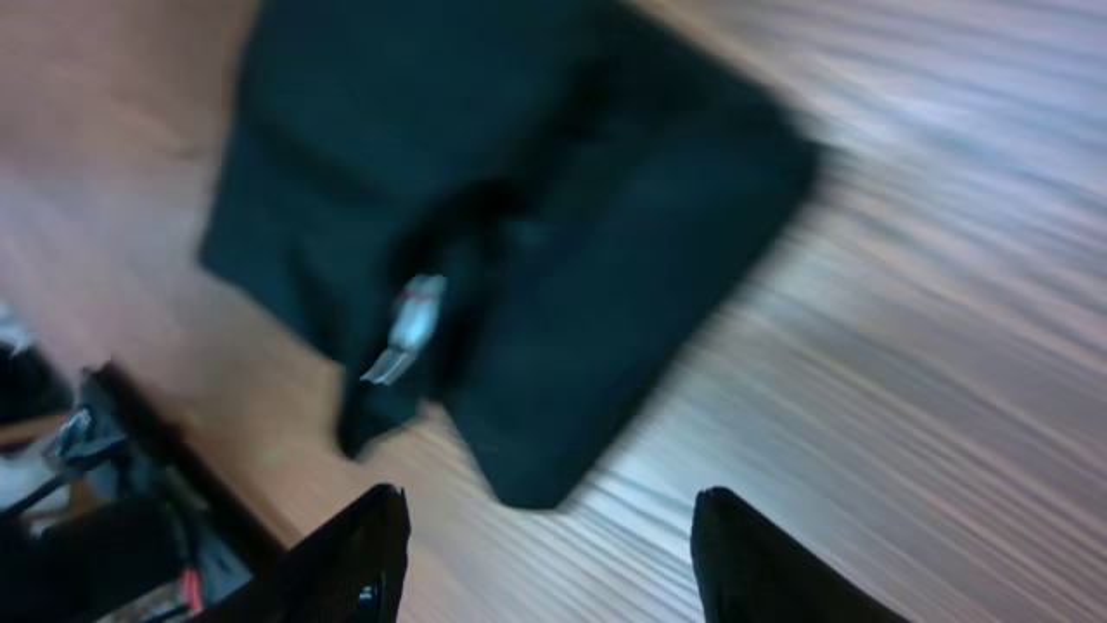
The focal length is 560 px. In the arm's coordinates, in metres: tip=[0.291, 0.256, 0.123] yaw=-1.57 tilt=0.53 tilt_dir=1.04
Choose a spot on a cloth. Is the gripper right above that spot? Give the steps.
Cloth: at (505, 146)
Spot straight below the gripper: (709, 350)
Offset right in the picture ≈ -0.069 m
Offset up in the picture ≈ 0.074 m
Picture right, in the arm's axes = (cos(yaw), sin(yaw)) = (cos(-1.57), sin(-1.57)) = (0.001, -1.000)
Picture up, in the arm's axes = (-sin(yaw), cos(yaw)) = (1.000, 0.001)
Move = offset right · picture right + offset up · picture up = -0.069 · (0.001, -1.000) + 0.074 · (1.000, 0.001) = (0.074, 0.069) m
Target = tip + move = (0.291, 0.256) + (0.074, 0.069) = (0.365, 0.325) m
Distance to move = √(0.074² + 0.069²) = 0.101 m
Lined up (within 0.02 m)? 0.101 ≥ 0.02, so no
